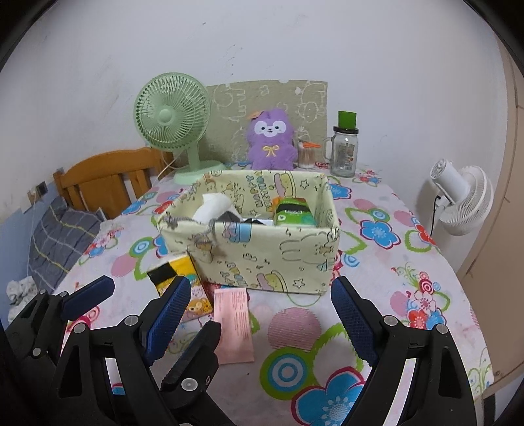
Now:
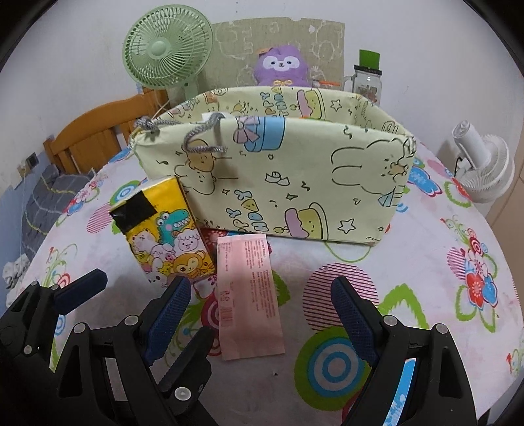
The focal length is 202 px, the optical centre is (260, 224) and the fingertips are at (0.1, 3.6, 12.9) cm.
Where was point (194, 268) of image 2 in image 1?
[199, 308]
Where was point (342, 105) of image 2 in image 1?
[309, 184]
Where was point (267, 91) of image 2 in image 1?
[251, 175]
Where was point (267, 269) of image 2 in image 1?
[245, 310]
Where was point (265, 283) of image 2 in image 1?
[243, 319]
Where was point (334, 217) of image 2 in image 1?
[289, 278]
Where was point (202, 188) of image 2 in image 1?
[204, 259]
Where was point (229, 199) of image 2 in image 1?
[221, 266]
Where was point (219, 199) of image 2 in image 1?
[215, 266]
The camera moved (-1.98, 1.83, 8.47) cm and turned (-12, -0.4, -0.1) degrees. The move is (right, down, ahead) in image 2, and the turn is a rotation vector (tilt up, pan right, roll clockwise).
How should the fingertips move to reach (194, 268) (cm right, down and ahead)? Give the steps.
Same point in image 1: (199, 308)
Lens distortion: too large to triangulate
Depth by eye ≈ 13.5 cm
Right of the camera ≈ -4.7 cm
Down from the camera ≈ 3.1 cm
Offset = (right, down, depth) − fingertips = (-4.7, 3.1, 13.5) − (0.1, 3.6, 12.9) = (-4.8, -0.5, 0.6) cm
Between the fingers? maybe
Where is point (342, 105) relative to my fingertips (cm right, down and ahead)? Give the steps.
Same point in image 1: (309, 184)
Lens distortion: too large to triangulate
Depth by eye ≈ 19.5 cm
Right of the camera ≈ 9.8 cm
Down from the camera ≈ -14.1 cm
Offset = (right, down, depth) − fingertips = (9.8, -14.1, 19.5) − (0.1, 3.6, 12.9) = (9.7, -17.7, 6.6) cm
Between the fingers? no
